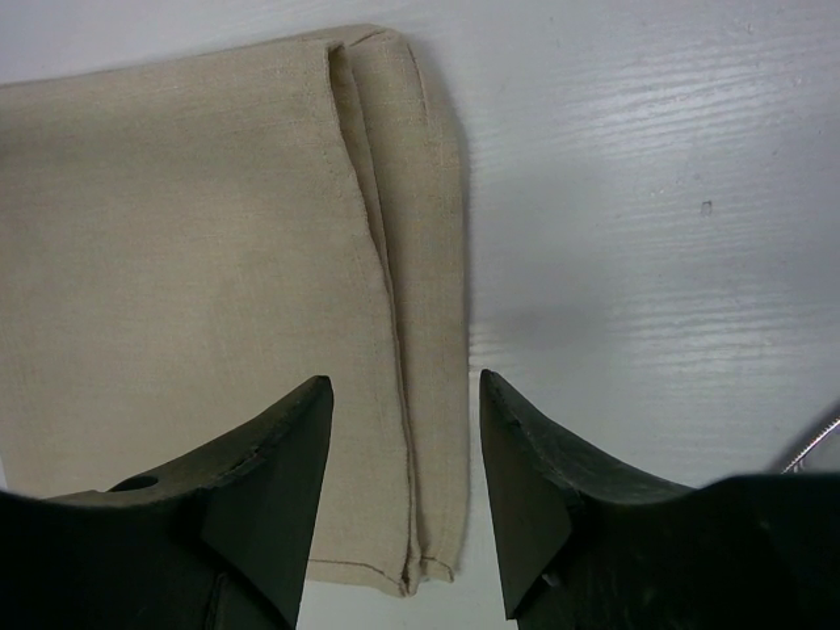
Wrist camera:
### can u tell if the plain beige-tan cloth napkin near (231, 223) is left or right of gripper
left

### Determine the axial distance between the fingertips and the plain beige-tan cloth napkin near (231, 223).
about 9.4 centimetres

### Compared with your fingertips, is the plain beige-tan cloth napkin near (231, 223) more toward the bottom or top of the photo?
top

